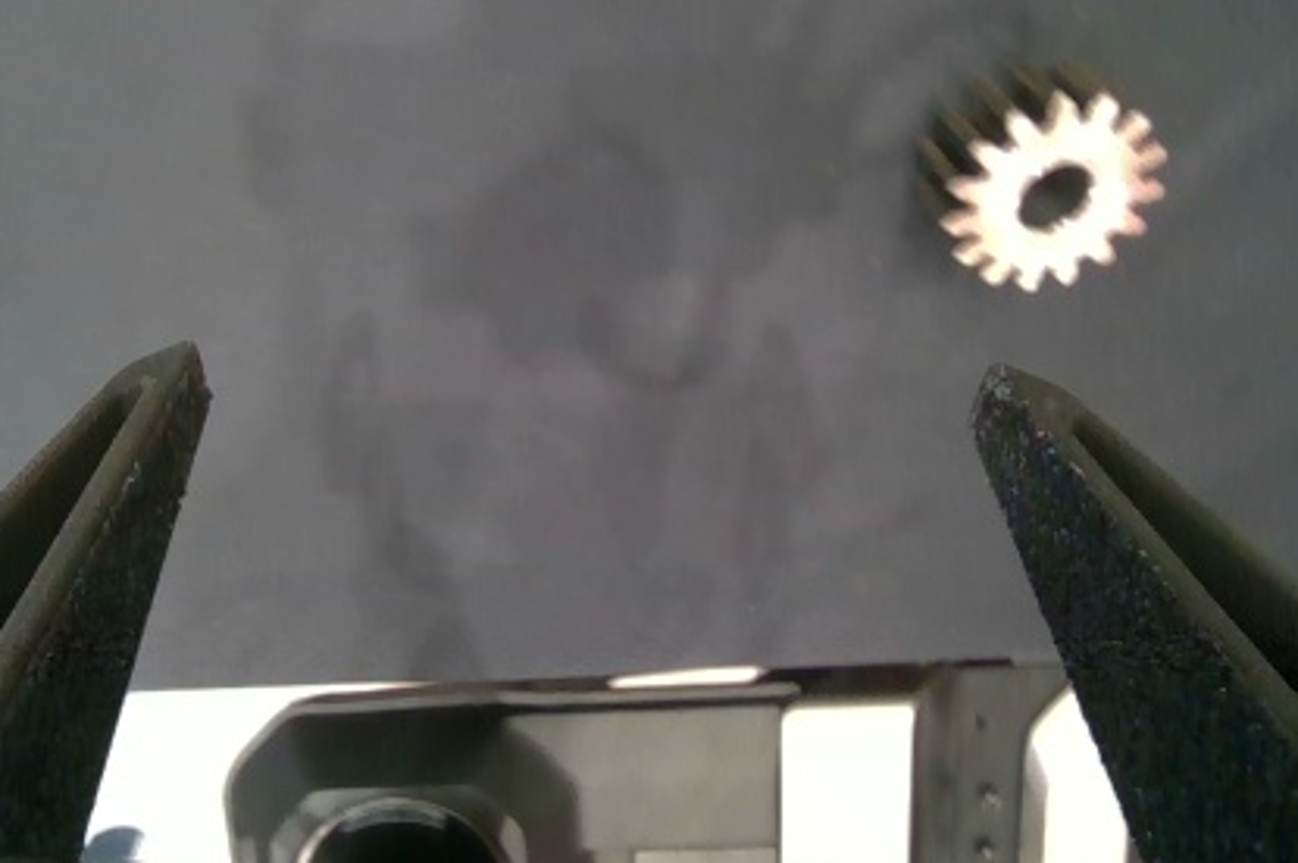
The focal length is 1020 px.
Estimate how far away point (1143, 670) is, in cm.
9.1
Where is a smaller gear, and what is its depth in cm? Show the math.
Pixel: (1046, 157)
Endpoints: (995, 84), (1090, 261)
Size in the image = sqrt((1090 - 995)^2 + (261 - 84)^2) = 201 px
Actual size ≈ 4.2 cm
Depth = focal length * actual size / size in the image = 1020 * 4.2 / 201 = 21.3 cm
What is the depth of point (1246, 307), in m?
0.247
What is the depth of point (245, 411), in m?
0.269
